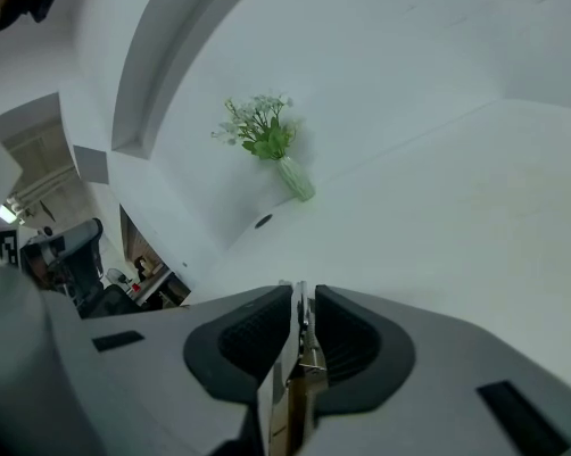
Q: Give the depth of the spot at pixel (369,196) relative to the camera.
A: 25.9 cm
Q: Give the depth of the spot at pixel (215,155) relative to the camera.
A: 57.8 cm
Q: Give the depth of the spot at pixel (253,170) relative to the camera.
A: 54.5 cm
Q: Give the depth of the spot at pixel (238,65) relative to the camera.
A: 34.7 cm
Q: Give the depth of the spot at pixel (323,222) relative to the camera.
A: 29.9 cm
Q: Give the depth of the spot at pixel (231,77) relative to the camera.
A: 37.7 cm
